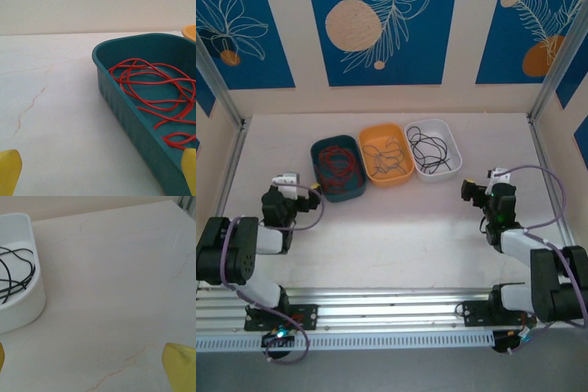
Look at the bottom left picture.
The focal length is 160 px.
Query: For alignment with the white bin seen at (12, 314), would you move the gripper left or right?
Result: left
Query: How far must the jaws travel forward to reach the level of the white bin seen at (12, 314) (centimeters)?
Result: 8.3
